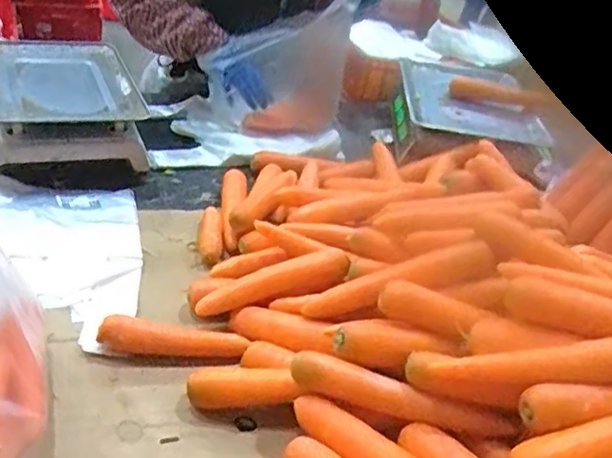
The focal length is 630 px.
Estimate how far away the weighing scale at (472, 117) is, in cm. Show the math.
Edges: (393, 129), (552, 139)
True span: about 30.1 cm
Apparent span = sqrt((552 - 393)^2 + (139 - 129)^2) = 159 px
Depth = focal length * true span / apparent span = 630 * 30.1 / 159 = 119.3 cm
